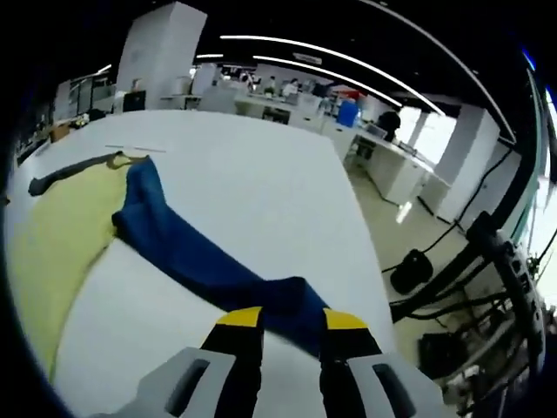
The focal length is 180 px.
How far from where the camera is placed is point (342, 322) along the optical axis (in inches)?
3.53

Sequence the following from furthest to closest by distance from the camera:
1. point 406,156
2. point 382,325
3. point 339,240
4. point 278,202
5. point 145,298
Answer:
1. point 406,156
2. point 278,202
3. point 339,240
4. point 382,325
5. point 145,298

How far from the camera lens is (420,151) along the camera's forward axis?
4.002 metres

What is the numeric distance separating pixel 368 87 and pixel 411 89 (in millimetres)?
1768

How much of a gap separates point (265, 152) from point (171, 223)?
1.092 ft

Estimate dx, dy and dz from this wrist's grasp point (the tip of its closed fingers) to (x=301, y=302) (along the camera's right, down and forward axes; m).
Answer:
(0.000, 0.008, 0.013)

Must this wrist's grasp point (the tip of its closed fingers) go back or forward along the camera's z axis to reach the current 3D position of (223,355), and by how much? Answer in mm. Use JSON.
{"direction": "back", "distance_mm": 70}

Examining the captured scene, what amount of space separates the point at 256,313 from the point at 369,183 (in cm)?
322.3

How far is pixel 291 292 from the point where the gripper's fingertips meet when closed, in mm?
19

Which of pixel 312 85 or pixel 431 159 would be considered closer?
pixel 431 159

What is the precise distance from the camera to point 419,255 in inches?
46.13

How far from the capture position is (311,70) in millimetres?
4564

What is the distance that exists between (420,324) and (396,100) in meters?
6.685

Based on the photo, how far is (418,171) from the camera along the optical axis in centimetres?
212.3

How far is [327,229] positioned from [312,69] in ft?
22.208

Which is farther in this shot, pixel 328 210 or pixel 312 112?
pixel 312 112

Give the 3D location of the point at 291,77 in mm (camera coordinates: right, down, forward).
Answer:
(99, -4961, 4808)

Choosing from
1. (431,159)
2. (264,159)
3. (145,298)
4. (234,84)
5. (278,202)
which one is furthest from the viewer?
(431,159)

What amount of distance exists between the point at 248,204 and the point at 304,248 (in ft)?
0.348

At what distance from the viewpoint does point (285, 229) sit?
24.4cm

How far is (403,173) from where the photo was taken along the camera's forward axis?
2179 millimetres

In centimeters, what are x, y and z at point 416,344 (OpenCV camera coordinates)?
(92.6, 86.6, 87.9)

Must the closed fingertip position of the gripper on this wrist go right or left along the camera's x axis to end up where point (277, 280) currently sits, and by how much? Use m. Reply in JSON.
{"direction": "left", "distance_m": 0.021}

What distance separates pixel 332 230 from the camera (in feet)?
0.887

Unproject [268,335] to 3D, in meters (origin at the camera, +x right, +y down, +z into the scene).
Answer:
(-0.016, 0.093, 0.134)

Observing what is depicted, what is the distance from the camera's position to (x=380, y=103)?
4558 millimetres

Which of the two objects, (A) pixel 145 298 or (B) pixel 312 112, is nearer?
(A) pixel 145 298
